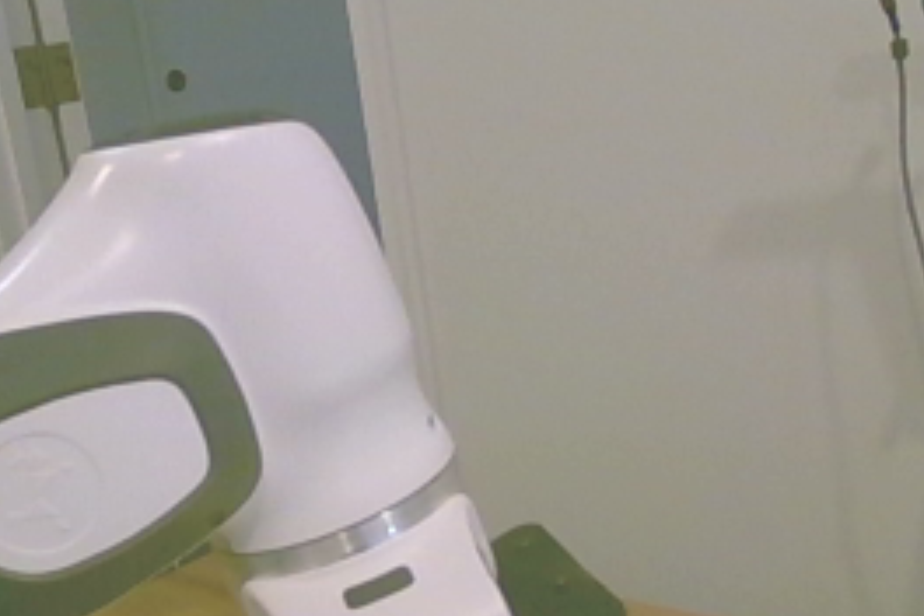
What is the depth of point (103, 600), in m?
0.387
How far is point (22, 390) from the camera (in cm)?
36.3
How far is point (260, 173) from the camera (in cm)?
40.3
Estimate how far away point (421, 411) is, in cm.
44.1
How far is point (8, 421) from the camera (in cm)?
36.3
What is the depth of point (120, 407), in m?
0.373
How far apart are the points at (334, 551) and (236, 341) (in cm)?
7.2
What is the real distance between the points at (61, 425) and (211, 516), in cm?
5.0
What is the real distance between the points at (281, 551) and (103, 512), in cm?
6.6
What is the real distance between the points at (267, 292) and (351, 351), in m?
0.032
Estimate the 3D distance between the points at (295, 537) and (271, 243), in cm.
9.1
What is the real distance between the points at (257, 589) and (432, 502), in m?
0.062
